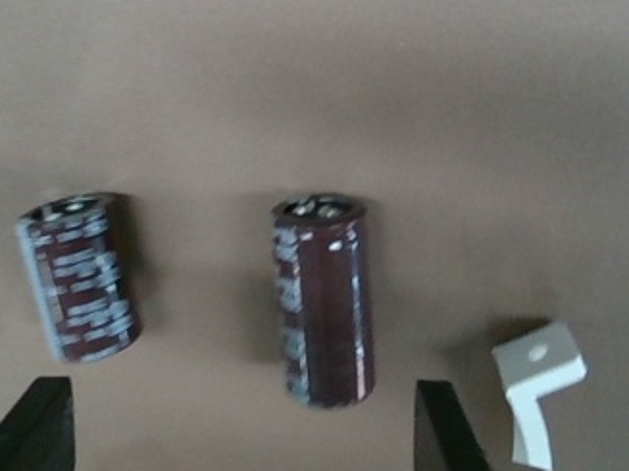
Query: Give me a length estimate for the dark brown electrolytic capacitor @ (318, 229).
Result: 0.066 m
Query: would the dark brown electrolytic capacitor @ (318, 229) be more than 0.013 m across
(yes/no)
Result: yes
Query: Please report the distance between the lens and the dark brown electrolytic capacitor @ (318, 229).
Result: 0.219 m
